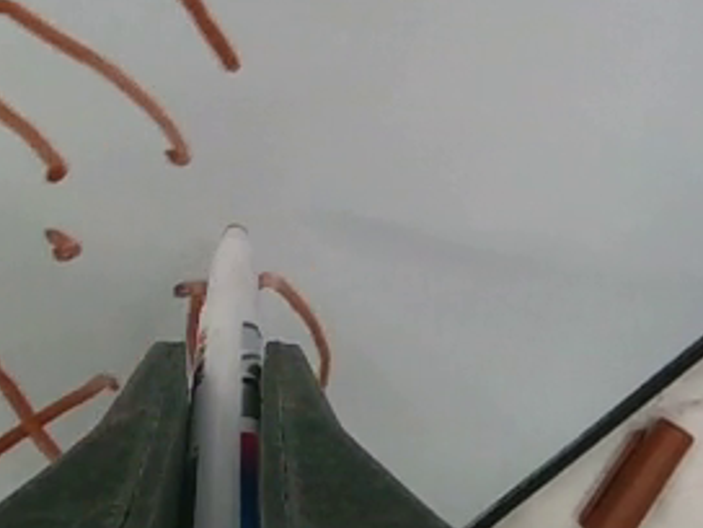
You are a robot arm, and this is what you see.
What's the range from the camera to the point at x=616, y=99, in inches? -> Roughly 9.2 in.
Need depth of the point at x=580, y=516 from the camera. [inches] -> It's about 11.6 in away.
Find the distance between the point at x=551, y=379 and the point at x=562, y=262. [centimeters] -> It's about 3.4 cm.
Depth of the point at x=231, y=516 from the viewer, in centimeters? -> It's about 11.0 cm away.
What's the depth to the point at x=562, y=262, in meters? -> Its depth is about 0.249 m.
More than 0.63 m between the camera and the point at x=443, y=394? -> No.
